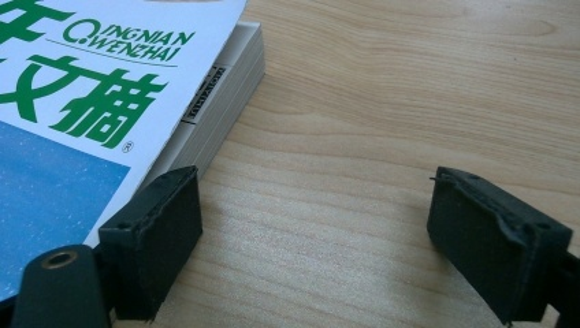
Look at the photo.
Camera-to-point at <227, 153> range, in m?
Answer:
0.116 m
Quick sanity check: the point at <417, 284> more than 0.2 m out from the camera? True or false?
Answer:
false
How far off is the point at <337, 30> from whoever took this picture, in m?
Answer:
0.151 m
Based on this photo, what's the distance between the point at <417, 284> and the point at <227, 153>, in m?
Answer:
0.080 m
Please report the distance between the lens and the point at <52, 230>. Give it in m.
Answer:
0.081 m
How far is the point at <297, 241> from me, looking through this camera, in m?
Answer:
0.100 m
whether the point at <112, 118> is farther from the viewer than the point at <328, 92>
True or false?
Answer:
false
